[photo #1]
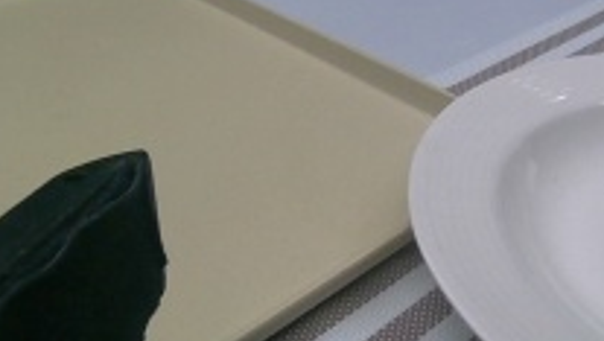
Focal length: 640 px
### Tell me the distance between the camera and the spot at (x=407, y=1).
about 0.432 m

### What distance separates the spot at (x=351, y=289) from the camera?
about 0.217 m

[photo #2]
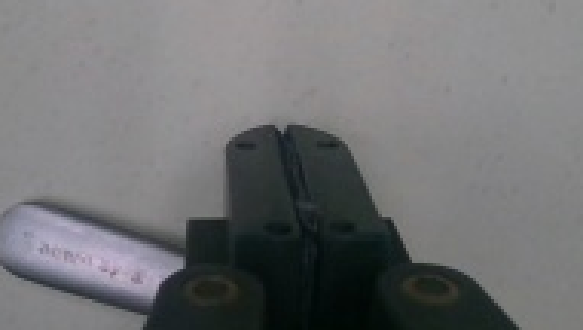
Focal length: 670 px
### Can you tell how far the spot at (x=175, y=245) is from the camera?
about 0.111 m

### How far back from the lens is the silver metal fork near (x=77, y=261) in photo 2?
about 0.113 m

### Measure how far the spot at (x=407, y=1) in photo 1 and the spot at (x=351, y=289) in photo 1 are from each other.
about 0.273 m

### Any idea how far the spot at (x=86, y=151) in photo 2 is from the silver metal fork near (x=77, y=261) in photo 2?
about 0.019 m

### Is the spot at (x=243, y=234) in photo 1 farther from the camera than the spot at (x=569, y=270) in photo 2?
yes

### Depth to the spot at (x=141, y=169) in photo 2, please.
about 0.114 m

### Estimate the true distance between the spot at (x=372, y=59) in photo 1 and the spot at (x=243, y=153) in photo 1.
about 0.088 m

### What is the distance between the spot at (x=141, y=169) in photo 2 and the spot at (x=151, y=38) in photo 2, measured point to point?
about 0.023 m

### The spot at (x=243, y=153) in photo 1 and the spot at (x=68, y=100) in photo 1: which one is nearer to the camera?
the spot at (x=243, y=153) in photo 1

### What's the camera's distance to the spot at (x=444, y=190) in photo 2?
about 0.114 m

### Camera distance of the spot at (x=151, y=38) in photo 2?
about 0.113 m

